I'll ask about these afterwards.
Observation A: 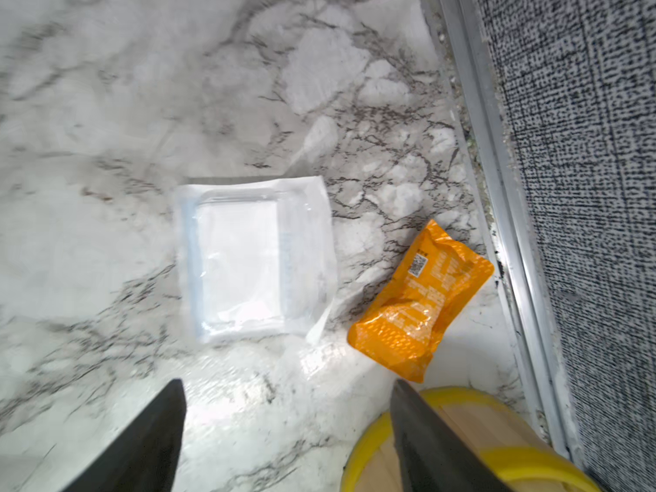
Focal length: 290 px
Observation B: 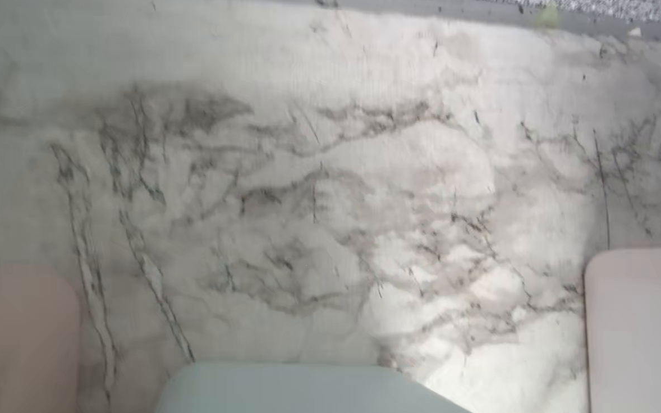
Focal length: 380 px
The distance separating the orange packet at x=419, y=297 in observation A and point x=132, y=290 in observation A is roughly 18.7 centimeters.
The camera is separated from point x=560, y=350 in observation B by 29.1 centimeters.
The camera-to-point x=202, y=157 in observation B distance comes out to 20.9 centimeters.
